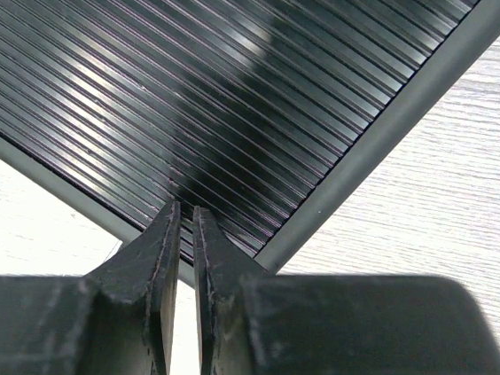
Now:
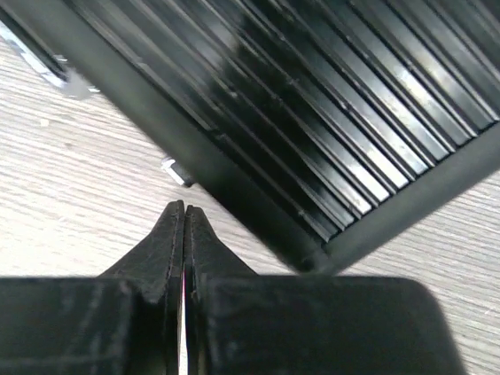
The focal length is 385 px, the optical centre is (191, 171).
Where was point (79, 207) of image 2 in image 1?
[85, 259]
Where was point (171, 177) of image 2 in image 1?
hidden
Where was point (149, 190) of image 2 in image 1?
hidden
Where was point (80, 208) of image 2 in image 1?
[85, 260]
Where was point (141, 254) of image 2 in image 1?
on the gripper
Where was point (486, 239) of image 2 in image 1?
[376, 262]
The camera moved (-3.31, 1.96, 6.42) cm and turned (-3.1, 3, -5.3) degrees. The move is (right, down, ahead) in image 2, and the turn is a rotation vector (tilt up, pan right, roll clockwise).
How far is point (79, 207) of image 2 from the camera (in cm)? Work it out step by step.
Same point in image 1: (85, 259)
Lens distortion: small
Without the rotation = (85, 259) rotated by (3.1, -3, 5.3) degrees = (57, 227)
Disparity in x = 57 - 79 = -22 px
Pixels from centre = 57 - 191 = -134 px
Depth = (focal length * move right - pixels from centre * move ahead) / disparity = (385 * (-3.31) - (-134) * 6.42) / (-22) = (-1274.35 - (-860.28)) / (-22) = -414.07 / (-22) = 18.8 cm
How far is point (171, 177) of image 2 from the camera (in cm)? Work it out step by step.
Same point in image 1: hidden, so can't triangulate
Depth: about 17.2 cm
